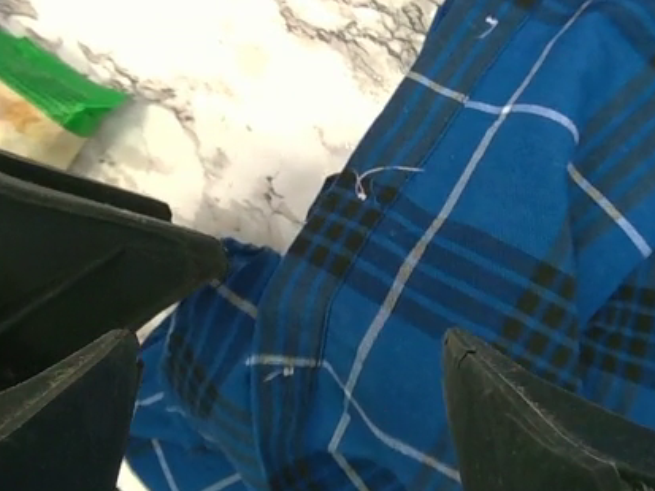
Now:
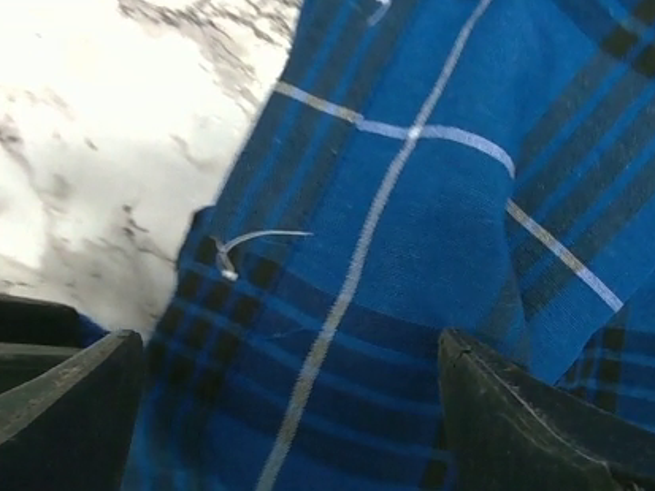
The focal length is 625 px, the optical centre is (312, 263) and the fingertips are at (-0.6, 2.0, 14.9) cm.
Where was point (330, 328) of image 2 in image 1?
[431, 234]
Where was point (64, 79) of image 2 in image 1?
[234, 75]
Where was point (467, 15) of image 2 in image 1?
[552, 35]
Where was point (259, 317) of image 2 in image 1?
[379, 222]
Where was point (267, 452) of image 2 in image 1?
[373, 315]
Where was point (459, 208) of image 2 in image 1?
[535, 158]
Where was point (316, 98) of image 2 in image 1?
[436, 84]
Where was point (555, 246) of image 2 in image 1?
[602, 200]
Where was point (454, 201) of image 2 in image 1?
[531, 154]
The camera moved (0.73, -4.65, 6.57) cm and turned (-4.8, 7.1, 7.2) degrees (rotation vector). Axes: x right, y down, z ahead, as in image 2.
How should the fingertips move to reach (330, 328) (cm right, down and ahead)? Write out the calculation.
Match in image 1: (431, 234)
Lens distortion: small
With the camera's turn undone = (431, 234) rotated by (4.8, -7.1, -7.2) degrees = (345, 172)
Disparity in y = 172 - 328 = -156 px
Pixels from centre = 172 - 263 = -91 px
Depth = (focal length · move down - pixels from centre · move ahead) / disparity = (625 · (-4.65) - (-91) · 6.57) / (-156) = (-2906.25 - (-597.87)) / (-156) = -2308.38 / (-156) = 14.8 cm
Right of the camera = (x - centre x) · depth / focal length = (330 - 312) · 14.8 / 625 = 0.4 cm
Down from the camera = (y - centre y) · depth / focal length = (328 - 263) · 14.8 / 625 = 1.5 cm
Offset = (right, down, depth) - fingertips = (0.4, 1.5, 14.8) - (-0.6, 2.0, 14.9) = (1.0, -0.5, -0.1) cm
Is that point where the fingertips would close? yes
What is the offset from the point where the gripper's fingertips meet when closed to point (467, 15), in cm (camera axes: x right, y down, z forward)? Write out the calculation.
Match in image 1: (552, 35)
Lens distortion: small
With the camera's turn undone = (552, 35) rotated by (4.8, -7.1, -7.2) degrees = (441, -41)
Disparity in y = -41 - 15 = -56 px
Pixels from centre = -41 - 263 = -304 px
Depth = (focal length · move down - pixels from centre · move ahead) / disparity = (625 · (-4.65) - (-304) · 6.57) / (-56) = (-2906.25 - (-1997.28)) / (-56) = -908.97 / (-56) = 16.2 cm
Right of the camera = (x - centre x) · depth / focal length = (467 - 312) · 16.2 / 625 = 4.0 cm
Down from the camera = (y - centre y) · depth / focal length = (15 - 263) · 16.2 / 625 = -6.4 cm
Offset = (right, down, depth) - fingertips = (4.0, -6.4, 16.2) - (-0.6, 2.0, 14.9) = (4.6, -8.4, 1.3) cm
Is that point where the fingertips would close? no
